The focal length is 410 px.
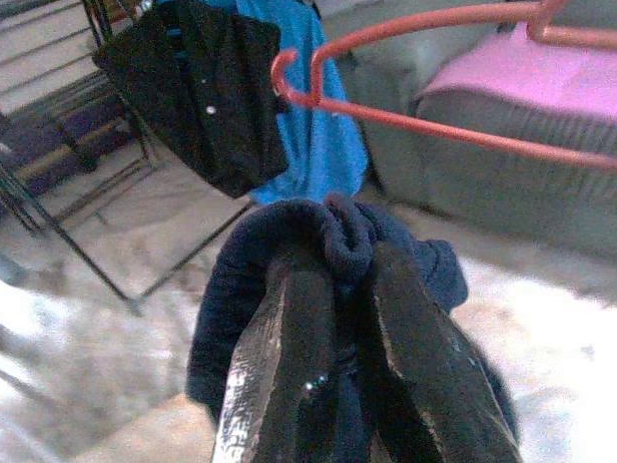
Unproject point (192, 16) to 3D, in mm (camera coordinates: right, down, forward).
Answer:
(-214, -396, 741)

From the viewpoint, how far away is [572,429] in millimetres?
773

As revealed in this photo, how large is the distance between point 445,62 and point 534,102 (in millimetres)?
295

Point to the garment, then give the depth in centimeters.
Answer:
(332, 226), 8.5 centimeters

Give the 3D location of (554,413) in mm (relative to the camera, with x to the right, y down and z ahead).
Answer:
(489, 363, 798)

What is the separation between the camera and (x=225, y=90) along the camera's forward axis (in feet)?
2.627

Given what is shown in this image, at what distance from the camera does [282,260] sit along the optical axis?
83 mm

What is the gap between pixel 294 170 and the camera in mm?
1016

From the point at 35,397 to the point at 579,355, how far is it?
1.324m

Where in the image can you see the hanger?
[438,126]

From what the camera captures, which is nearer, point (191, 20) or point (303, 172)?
point (191, 20)

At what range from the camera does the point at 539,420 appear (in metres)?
0.794

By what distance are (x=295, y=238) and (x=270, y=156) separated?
2.741 feet

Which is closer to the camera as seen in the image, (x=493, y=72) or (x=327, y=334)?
(x=327, y=334)

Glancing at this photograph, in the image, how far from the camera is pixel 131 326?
3.837 ft

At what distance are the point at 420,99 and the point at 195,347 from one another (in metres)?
0.925

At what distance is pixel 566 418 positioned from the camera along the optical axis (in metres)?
0.789

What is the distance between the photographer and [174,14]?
0.749 metres

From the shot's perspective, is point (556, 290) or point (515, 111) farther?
point (556, 290)
